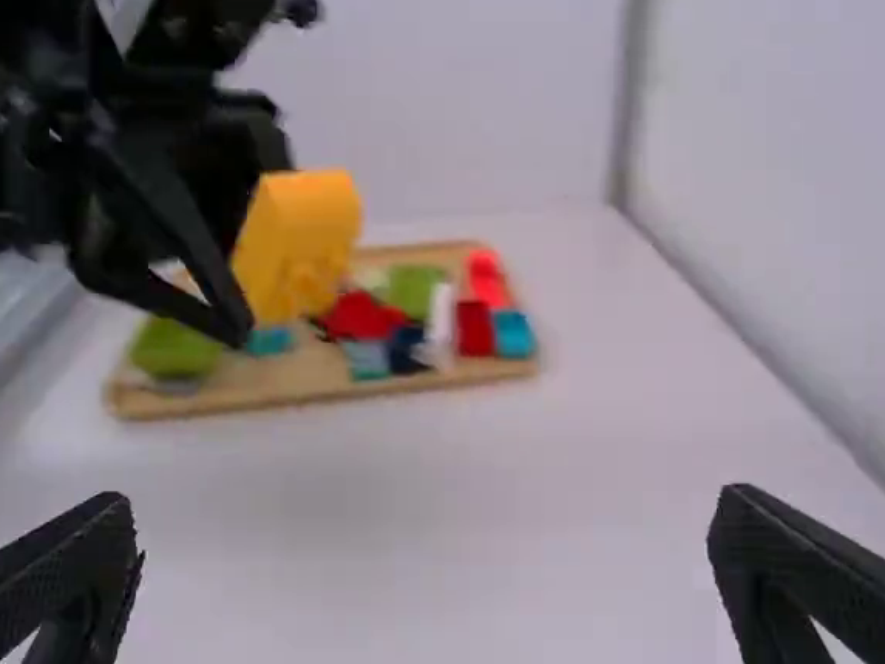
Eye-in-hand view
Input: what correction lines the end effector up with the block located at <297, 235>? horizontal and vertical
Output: Left by 3.9cm; up by 1.0cm
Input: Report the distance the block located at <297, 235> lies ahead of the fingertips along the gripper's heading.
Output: Roughly 10.5cm
